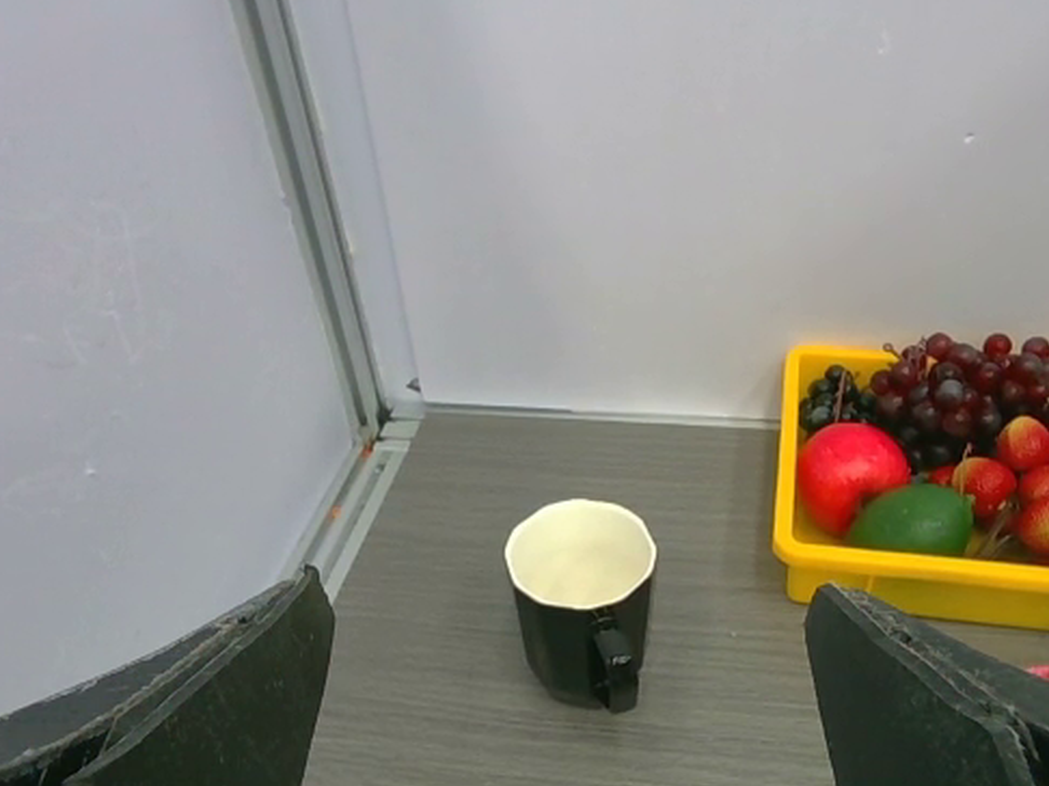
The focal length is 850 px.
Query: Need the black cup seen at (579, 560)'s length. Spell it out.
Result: twelve centimetres
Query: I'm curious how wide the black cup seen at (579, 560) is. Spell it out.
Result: seven centimetres
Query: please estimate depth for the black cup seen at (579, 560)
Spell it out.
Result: fifty centimetres
